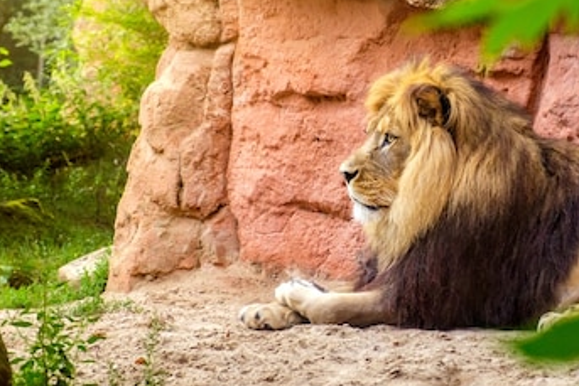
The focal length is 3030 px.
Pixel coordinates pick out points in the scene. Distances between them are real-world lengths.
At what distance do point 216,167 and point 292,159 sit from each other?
811 millimetres

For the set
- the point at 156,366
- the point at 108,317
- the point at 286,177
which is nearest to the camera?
the point at 156,366

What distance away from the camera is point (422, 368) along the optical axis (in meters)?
11.1

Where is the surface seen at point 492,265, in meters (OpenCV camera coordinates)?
(0.89, 0.32, 13.32)

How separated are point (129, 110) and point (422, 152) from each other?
45.5ft

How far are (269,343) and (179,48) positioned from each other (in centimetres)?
551

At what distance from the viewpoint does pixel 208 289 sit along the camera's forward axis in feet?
53.8

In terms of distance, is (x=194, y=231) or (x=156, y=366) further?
(x=194, y=231)

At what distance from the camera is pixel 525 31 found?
100 cm

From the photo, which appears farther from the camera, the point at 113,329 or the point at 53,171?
the point at 53,171

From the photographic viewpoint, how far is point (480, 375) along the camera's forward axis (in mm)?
10937

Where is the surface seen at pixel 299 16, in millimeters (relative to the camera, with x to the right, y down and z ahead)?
(55, -962, 16419)

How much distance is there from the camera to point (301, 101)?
16517mm

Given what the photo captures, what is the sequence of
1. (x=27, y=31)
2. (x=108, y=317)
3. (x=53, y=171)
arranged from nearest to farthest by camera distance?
(x=108, y=317)
(x=53, y=171)
(x=27, y=31)

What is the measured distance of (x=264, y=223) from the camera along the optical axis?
16.7 metres

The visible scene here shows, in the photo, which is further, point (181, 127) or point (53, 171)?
point (53, 171)

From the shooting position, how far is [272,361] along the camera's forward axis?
1161cm

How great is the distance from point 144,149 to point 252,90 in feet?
3.73

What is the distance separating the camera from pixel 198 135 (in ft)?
56.5

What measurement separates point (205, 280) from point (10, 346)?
417cm

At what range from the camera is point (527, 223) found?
1344cm

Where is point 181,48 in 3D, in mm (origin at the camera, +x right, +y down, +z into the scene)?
(-631, -848, 17707)

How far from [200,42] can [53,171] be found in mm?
8574
